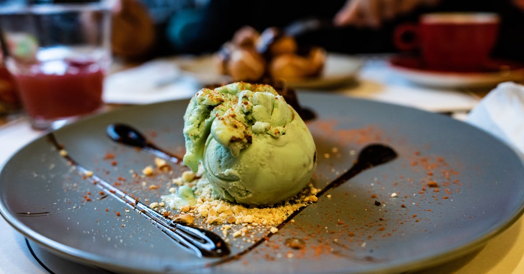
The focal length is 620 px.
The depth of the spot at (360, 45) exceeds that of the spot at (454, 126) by 38.0 cm.
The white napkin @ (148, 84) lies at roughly 61.9 cm from the camera.
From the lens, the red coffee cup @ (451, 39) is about 58.3 cm away.
